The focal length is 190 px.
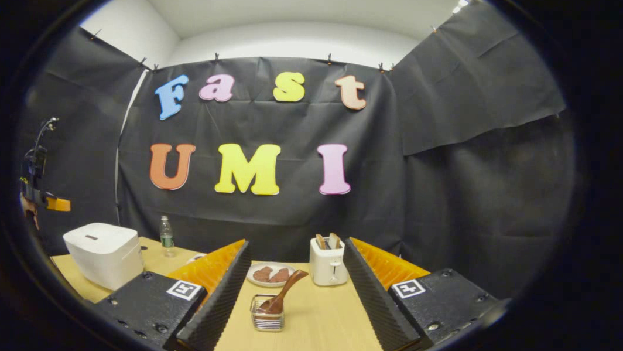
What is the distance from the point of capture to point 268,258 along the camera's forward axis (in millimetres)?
927

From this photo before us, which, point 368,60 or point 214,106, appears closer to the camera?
point 214,106

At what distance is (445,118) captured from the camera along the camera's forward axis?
28.46 inches

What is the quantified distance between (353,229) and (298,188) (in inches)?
16.13

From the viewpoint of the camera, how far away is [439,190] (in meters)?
0.782

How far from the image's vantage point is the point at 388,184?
1056 millimetres

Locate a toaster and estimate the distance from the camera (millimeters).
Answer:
[328,262], 602 millimeters

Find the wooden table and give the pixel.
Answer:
[321, 329]

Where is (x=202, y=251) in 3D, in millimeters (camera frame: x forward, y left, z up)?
(855, 600, -497)

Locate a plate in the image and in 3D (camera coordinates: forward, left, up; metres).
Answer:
[253, 275], at (0.628, 0.221, -0.460)

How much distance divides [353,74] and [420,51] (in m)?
0.571

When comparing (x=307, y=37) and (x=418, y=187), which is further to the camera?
(x=307, y=37)

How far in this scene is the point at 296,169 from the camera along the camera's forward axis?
1.019 metres

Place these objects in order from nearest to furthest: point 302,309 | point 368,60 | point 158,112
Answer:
point 302,309
point 158,112
point 368,60

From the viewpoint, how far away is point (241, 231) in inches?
36.33

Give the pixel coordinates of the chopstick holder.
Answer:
(267,320)

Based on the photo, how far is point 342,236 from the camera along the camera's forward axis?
0.996m

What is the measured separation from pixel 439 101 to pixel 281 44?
1539 millimetres

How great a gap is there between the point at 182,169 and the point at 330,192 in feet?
2.814

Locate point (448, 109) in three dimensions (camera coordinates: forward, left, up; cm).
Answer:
(69.7, -69.8, 35.4)

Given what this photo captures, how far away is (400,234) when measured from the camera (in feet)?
3.327
